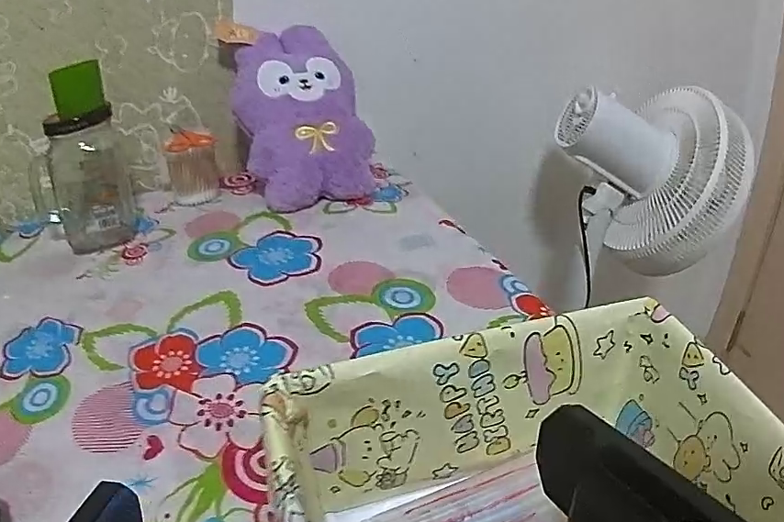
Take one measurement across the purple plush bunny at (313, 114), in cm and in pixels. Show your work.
Actual span ≈ 12.1 cm
Edge pixels: (246, 132), (355, 103)
Apparent span = √((355 - 246)² + (132 - 103)²) = 113 px
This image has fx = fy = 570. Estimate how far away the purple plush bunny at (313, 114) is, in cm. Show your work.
Depth = focal length · actual span / apparent span = 570 · 12.1 / 113 = 61.0 cm
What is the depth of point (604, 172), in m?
0.699
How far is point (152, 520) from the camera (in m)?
0.280
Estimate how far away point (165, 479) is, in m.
0.304
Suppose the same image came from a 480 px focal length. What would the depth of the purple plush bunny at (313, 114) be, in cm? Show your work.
Depth = focal length · actual span / apparent span = 480 · 12.1 / 113 = 51.4 cm
